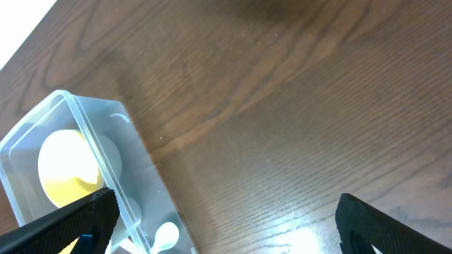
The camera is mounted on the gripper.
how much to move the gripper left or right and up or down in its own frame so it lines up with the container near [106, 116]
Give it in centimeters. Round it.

Left 18 cm / down 6 cm.

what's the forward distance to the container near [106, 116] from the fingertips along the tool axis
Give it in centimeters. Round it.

About 25 cm.

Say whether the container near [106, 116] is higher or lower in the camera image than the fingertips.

Higher.

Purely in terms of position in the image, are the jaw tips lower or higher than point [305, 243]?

Higher.

